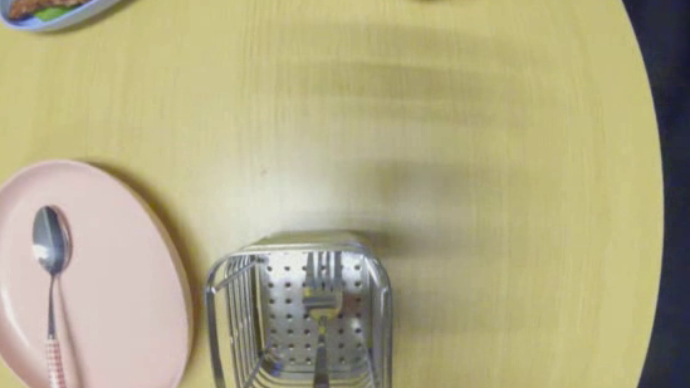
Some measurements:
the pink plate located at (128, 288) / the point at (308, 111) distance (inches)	7.1
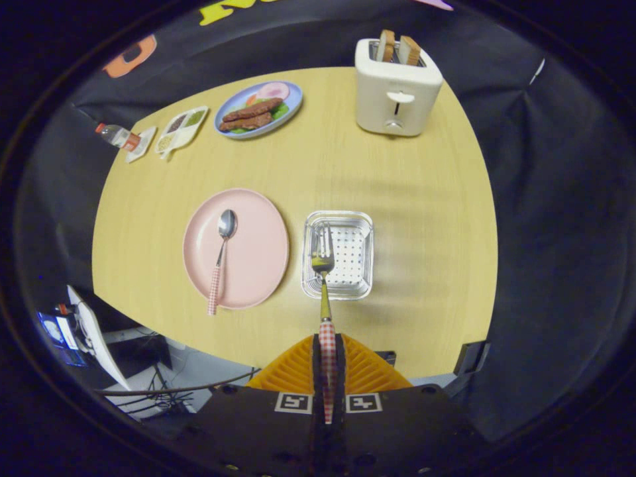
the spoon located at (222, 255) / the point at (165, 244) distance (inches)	6.4
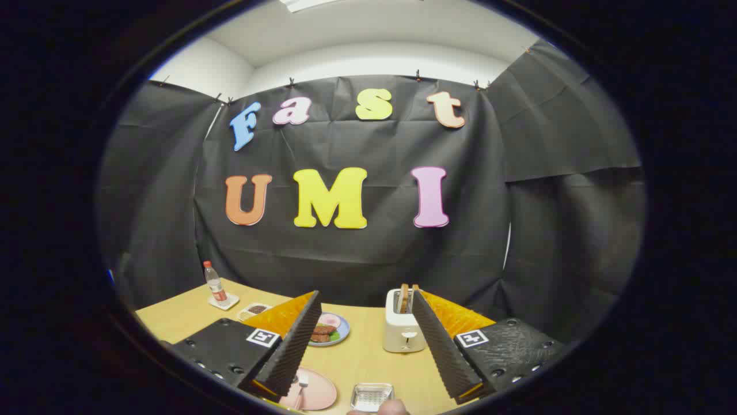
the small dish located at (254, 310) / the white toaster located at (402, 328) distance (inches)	21.6
